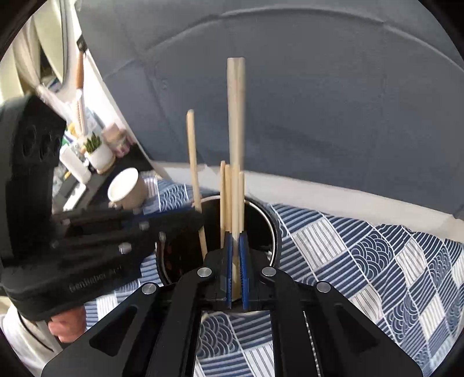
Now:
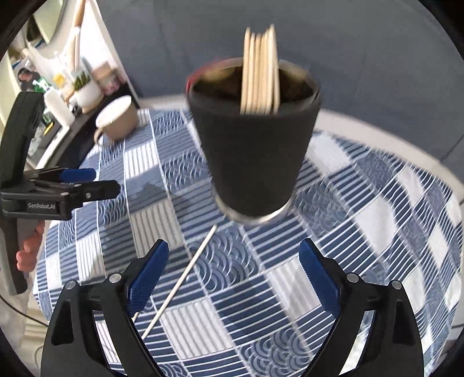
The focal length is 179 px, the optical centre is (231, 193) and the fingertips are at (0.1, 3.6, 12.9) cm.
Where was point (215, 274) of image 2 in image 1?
[204, 346]
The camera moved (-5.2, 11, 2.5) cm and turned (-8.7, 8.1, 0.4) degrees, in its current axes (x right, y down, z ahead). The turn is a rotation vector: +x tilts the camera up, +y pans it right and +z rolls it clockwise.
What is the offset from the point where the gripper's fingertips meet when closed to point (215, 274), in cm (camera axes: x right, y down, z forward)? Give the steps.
Match in image 1: (204, 346)
Lens distortion: too large to triangulate
Depth by eye ≈ 20.2 cm
Right of the camera ≈ -2.0 cm
Down from the camera ≈ 9.9 cm
Offset = (right, down, depth) - fingertips = (-2.0, 9.9, 20.2) - (0.1, 3.6, 12.9) = (-2.1, 6.3, 7.3) cm
Between the fingers? no
